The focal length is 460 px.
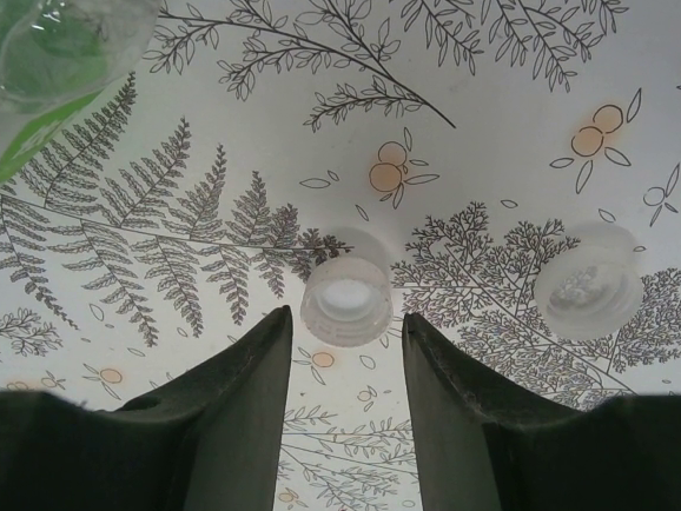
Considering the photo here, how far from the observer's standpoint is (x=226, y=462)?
72mm

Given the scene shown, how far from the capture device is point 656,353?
0.585 ft

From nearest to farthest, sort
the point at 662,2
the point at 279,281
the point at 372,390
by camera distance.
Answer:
the point at 662,2 < the point at 279,281 < the point at 372,390

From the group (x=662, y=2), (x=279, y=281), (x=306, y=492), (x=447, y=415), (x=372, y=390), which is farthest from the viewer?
(x=306, y=492)

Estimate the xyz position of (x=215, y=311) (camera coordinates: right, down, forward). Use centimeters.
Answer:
(-4.7, 2.1, 17.4)

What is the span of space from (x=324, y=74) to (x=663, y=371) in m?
0.18

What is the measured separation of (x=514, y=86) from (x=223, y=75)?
0.08 metres

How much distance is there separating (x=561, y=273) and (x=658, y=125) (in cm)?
5.4

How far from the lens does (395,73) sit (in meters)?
0.13

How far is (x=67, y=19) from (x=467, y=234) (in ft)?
0.41

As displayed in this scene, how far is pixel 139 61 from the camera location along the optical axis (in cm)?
13.0

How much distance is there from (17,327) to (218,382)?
5.49 inches

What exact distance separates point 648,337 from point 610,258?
0.04m

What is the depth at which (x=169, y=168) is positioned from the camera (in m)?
0.15

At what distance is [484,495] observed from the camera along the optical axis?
0.195ft

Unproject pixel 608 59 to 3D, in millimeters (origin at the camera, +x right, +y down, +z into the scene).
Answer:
(74, -54, 126)

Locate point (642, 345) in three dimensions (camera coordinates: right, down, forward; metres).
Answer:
(0.118, 0.035, 0.176)

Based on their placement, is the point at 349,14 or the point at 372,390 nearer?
the point at 349,14

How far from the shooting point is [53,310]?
0.579ft

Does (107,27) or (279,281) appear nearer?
(107,27)

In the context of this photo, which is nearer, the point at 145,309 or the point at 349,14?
the point at 349,14

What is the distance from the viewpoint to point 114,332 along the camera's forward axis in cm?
18.1

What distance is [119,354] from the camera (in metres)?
0.19
